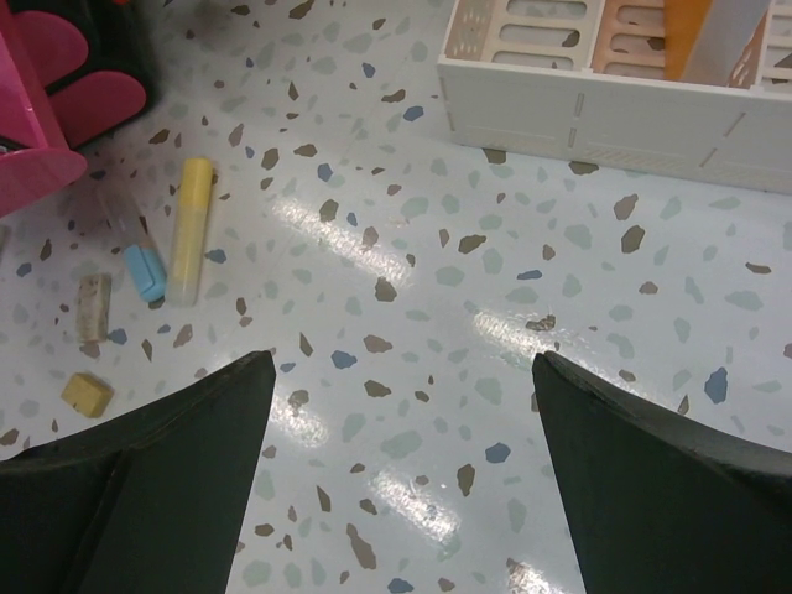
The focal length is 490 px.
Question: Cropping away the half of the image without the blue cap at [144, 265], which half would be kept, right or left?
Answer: left

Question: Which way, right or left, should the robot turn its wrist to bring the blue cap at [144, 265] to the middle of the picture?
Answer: left

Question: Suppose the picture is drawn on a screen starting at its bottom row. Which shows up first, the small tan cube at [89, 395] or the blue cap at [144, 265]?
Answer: the small tan cube

